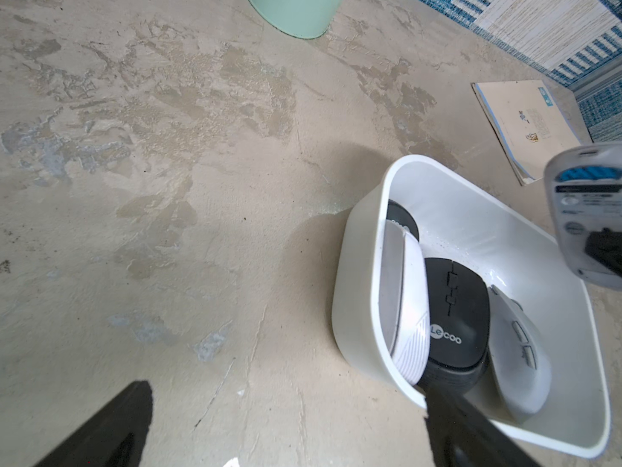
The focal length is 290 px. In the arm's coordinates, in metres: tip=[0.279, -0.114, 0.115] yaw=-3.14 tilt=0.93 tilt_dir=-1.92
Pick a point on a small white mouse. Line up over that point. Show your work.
Small white mouse: at (522, 370)
Where the gripper would land: (225, 378)
Offset right in the image ≈ 0.231 m
Offset up in the image ≈ 0.003 m
Image right, in the arm's axes = (cos(yaw), sin(yaw)) = (cos(-3.14), sin(-3.14)) = (-1.000, -0.002)
Image up, in the arm's axes = (-sin(yaw), cos(yaw)) = (0.002, -1.000)
Move = offset right × image right + offset up × image up = 0.231 × (-1.000, -0.002) + 0.003 × (0.002, -1.000) = (-0.231, -0.003) m
Goal = tip + move = (0.279, -0.114) + (-0.231, -0.003) = (0.048, -0.117) m
Distance to move = √((-0.231)² + (-0.003)²) = 0.231 m
Lined up before the move (within 0.02 m)? 0.231 ≥ 0.02, so no
